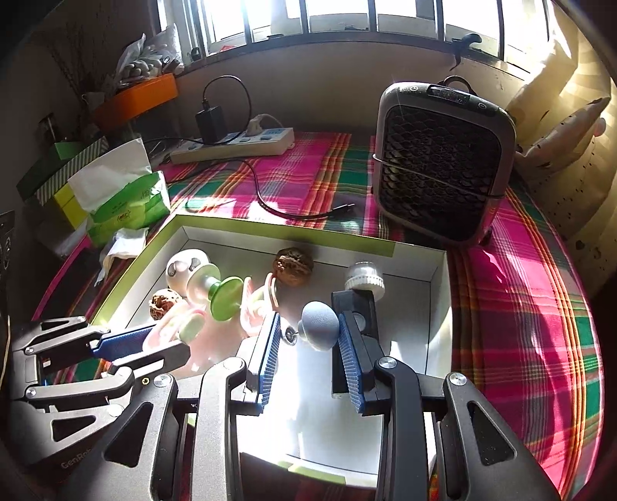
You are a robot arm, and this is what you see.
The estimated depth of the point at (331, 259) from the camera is 7.1 in.
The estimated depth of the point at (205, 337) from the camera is 6.1 in.
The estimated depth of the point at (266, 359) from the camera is 3.2 in.
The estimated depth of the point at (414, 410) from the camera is 2.1 in.
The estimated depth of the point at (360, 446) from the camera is 3.9 in.
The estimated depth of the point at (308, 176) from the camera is 11.6 in.
